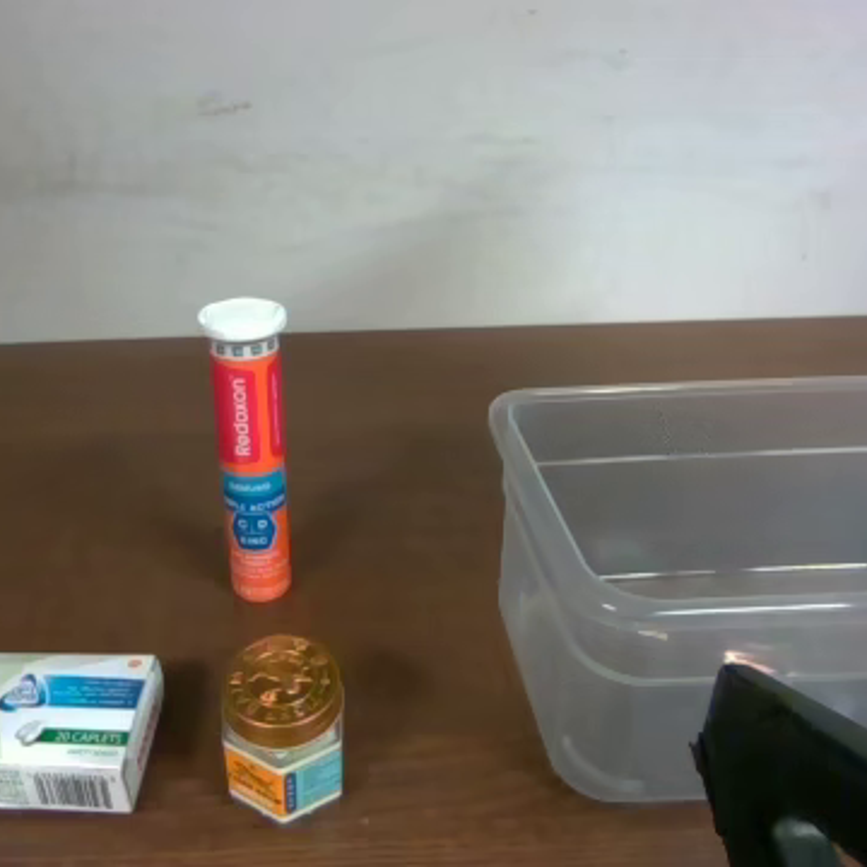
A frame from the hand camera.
* **tool tip to the white Panadol box at (49, 714) along axis:** 5 inches
* **the white Panadol box at (49, 714) up/down from approach axis (gripper frame):** 5 inches down
* **Euclidean distance to the gold embossed lid at (285, 699) from fingertips:** 6 inches
* **the container at (829, 531) forward distance from tips along the approach axis:** 9 inches
